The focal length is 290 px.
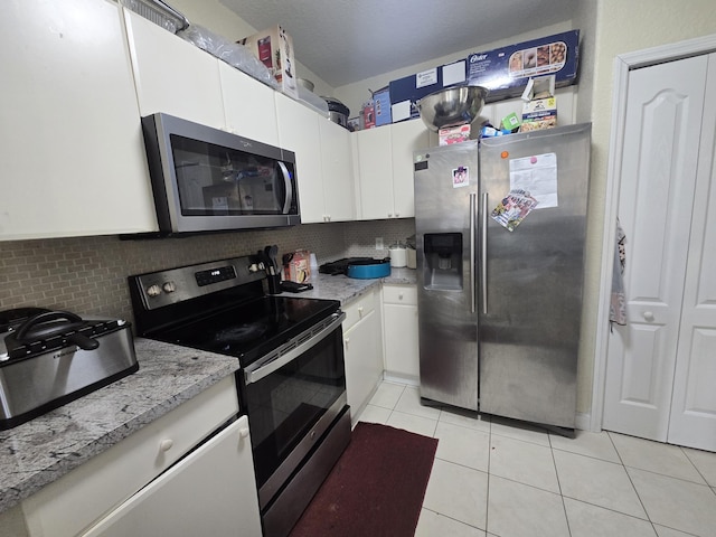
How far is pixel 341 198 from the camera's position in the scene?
219cm

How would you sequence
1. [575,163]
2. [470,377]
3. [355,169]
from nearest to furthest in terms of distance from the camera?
[575,163]
[470,377]
[355,169]

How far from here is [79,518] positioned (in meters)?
0.60

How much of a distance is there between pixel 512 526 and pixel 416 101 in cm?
248

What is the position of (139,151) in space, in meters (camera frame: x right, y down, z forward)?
(-0.73, -0.39, 0.96)

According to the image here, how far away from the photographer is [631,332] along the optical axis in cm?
155

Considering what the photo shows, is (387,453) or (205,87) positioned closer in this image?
(205,87)

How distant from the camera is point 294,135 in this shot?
1687mm

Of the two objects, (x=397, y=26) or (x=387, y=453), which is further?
(x=397, y=26)

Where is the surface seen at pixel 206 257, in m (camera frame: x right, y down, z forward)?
(-0.81, -0.06, 1.53)

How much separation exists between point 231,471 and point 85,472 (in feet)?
1.36

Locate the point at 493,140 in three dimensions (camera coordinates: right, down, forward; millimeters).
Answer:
(716, -675, 1504)

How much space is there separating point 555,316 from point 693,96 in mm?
1164

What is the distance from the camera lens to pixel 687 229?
138cm

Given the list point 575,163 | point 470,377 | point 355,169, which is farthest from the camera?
point 355,169

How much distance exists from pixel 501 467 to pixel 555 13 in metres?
2.81

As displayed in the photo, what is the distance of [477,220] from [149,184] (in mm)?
1513

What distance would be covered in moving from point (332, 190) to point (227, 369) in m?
1.50

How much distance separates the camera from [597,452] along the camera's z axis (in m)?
1.54

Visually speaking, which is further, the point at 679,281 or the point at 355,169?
the point at 355,169

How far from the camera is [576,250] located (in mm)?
1446

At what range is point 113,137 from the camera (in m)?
0.89

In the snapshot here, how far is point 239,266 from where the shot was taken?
1602 millimetres
